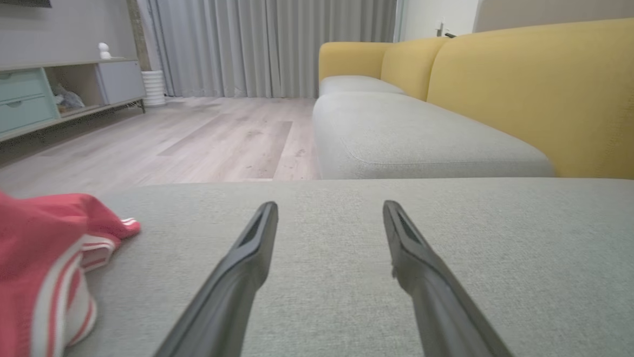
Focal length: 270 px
Prompt: Along the viewing direction, how far away is the spot at pixel (458, 260)? Answer in cm.
Response: Roughly 23.9 centimetres.

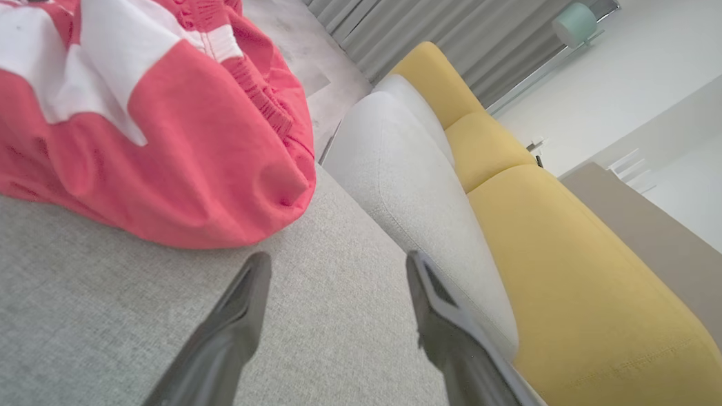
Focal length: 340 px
Prompt: Along the viewing direction, how far away is the spot at pixel (440, 15)? Answer in cm.
Response: Roughly 331.9 centimetres.

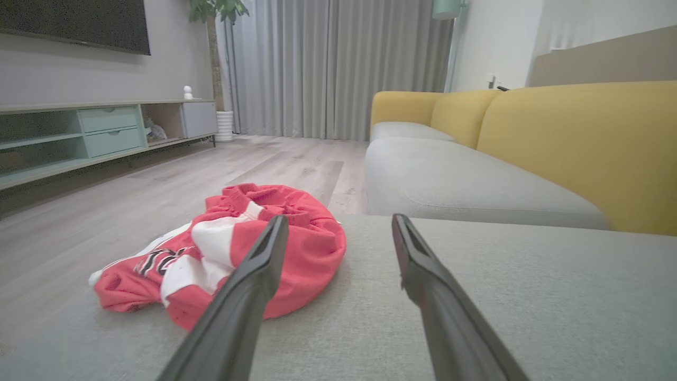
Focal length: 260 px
Prompt: Along the viewing direction, how far away is the spot at pixel (389, 179)? Answer in cm.
Response: Roughly 87.5 centimetres.

